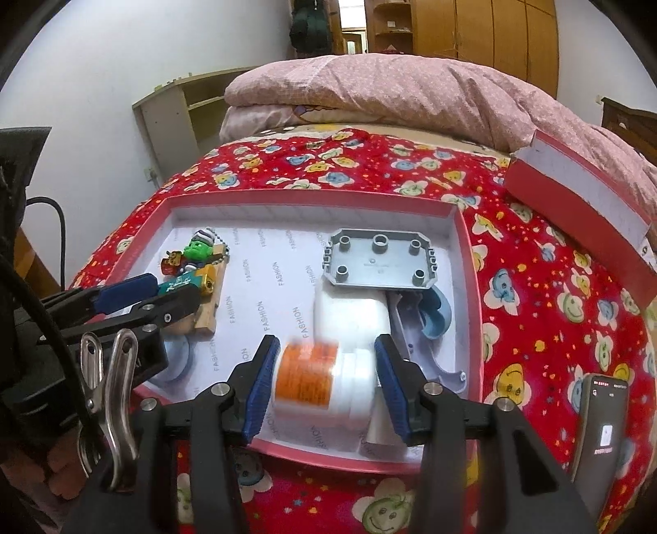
* **the point at (x=460, y=309) camera distance (cm):** 14.5
* **camera distance difference the point at (x=164, y=90) vs the point at (x=219, y=326) (cm):** 61.4
* **the point at (x=127, y=371) camera distance (cm):** 6.6
* **the point at (x=426, y=110) observed depth (cm):** 46.6
* **the point at (x=193, y=358) camera range (cm):** 15.0
* **distance from camera to the point at (x=373, y=75) (cm):** 50.0
* **the point at (x=426, y=110) to the point at (x=164, y=90) straight line (cm):** 119.1
